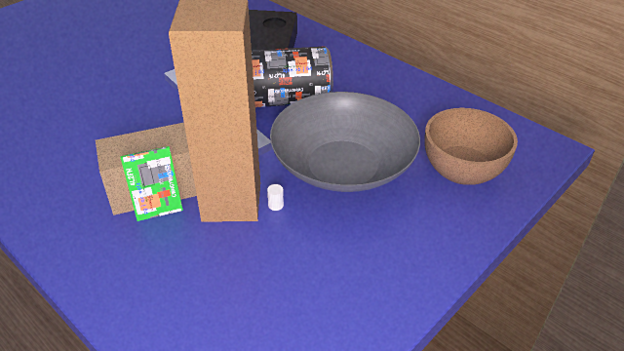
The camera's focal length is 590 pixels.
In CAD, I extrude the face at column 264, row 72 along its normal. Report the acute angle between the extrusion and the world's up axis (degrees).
About 45 degrees.
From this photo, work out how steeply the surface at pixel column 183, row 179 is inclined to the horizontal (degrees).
About 90 degrees.
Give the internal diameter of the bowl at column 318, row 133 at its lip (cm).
About 16.9 centimeters.
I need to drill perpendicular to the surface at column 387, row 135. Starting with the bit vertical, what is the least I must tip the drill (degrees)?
About 39 degrees.
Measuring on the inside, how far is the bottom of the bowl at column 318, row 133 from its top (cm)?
About 4.4 centimeters.
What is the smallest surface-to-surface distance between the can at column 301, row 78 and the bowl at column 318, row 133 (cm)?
About 1.8 centimeters.
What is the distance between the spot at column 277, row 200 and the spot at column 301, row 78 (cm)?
About 18.5 centimeters.
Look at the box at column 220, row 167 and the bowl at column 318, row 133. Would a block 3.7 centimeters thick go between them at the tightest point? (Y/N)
N.
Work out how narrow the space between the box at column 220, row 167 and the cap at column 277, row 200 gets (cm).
About 1.0 centimeters.
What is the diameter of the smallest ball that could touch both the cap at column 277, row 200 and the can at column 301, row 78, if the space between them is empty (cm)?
About 15.3 centimeters.
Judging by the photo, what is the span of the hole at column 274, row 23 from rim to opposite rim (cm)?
About 3.6 centimeters.
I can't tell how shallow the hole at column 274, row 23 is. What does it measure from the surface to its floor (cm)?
About 0.4 centimeters.
